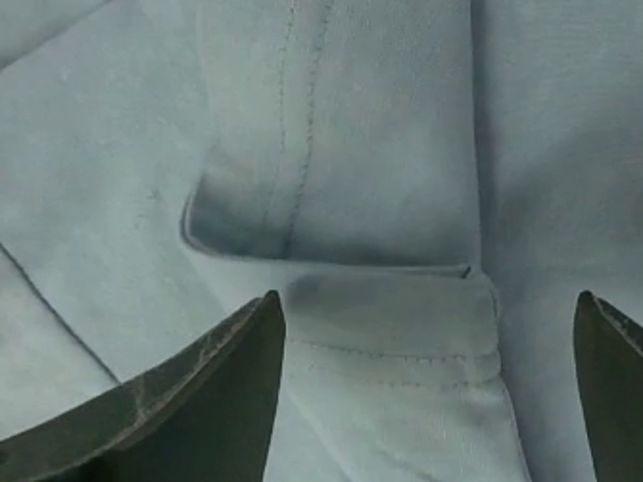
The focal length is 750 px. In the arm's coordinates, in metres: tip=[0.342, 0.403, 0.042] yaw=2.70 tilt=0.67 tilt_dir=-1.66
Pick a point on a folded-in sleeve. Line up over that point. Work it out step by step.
Folded-in sleeve: at (381, 216)
Spot straight below the gripper: (447, 291)
Error right in the picture ≈ -0.015 m
Error up in the picture ≈ 0.016 m
Picture right, in the arm's axes = (cos(yaw), sin(yaw)) = (cos(2.70), sin(2.70)) = (-0.904, 0.427)
Picture up, in the arm's axes = (-sin(yaw), cos(yaw)) = (-0.427, -0.904)
Move = error right · picture right + error up · picture up = -0.015 · (-0.904, 0.427) + 0.016 · (-0.427, -0.904) = (0.007, -0.021) m
Goal = tip + move = (0.342, 0.403) + (0.007, -0.021) = (0.349, 0.382) m
Length of the move = √(0.007² + (-0.021)²) = 0.022 m
Lined up already (within 0.02 m)? 0.022 ≥ 0.02, so no
